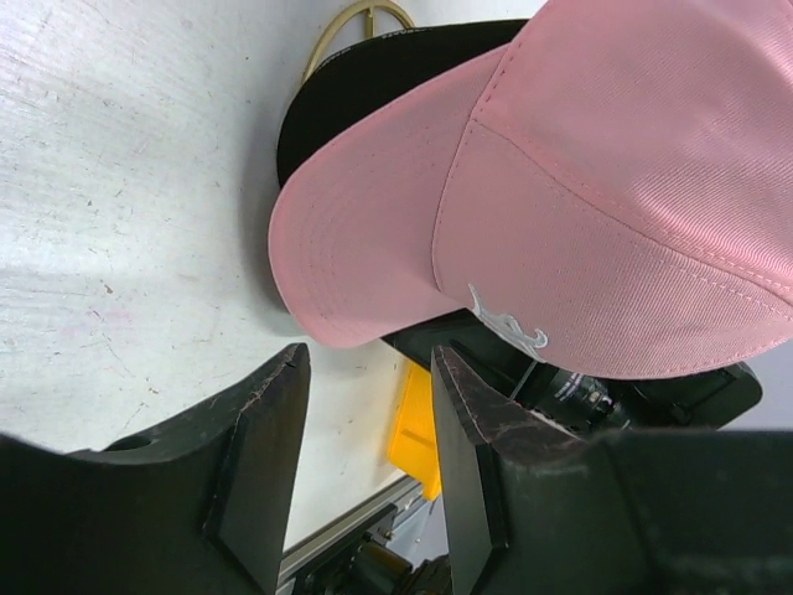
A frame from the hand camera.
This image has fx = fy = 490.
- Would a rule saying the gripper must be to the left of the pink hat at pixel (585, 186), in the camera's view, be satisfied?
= yes
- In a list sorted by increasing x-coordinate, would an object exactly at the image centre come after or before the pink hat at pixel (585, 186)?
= before
